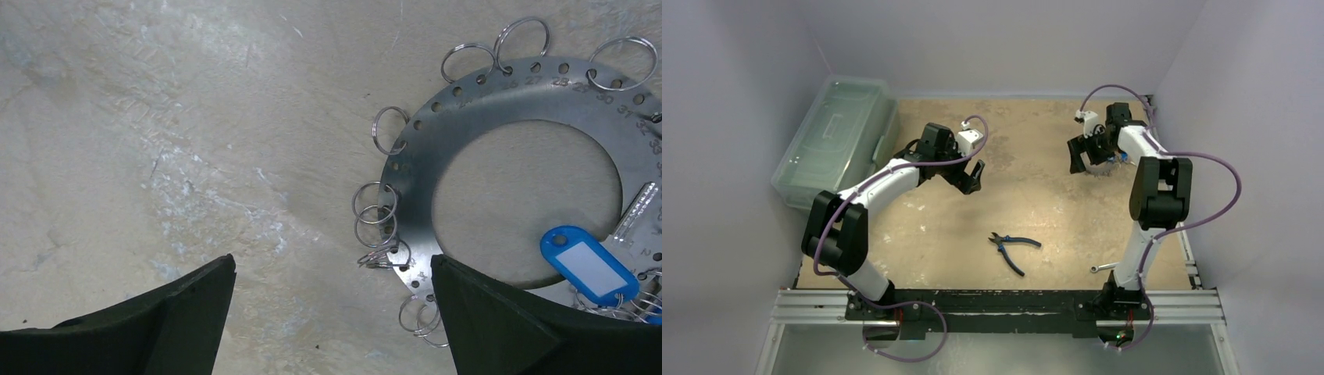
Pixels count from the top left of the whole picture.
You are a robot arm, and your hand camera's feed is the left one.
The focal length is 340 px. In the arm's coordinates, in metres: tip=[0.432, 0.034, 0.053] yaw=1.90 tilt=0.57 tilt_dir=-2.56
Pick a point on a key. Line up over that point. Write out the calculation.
Key: at (639, 209)
Where the gripper would land: (344, 221)
Error right in the picture ~ 0.141 m
Error up in the picture ~ 0.015 m
Picture right, in the arm's axes = (cos(yaw), sin(yaw)) = (cos(1.90), sin(1.90)) = (-0.323, 0.946)
Picture up, in the arm's axes = (-sin(yaw), cos(yaw)) = (-0.946, -0.323)
Move = error right * picture right + error up * picture up = 0.141 * (-0.323, 0.946) + 0.015 * (-0.946, -0.323) = (-0.060, 0.129) m
Target = tip + move = (0.432, 0.034) + (-0.060, 0.129) = (0.372, 0.163) m
Distance to move = sqrt((-0.060)**2 + 0.129**2) = 0.142 m
Lined up before the move (within 0.02 m)? 0.142 >= 0.02, so no
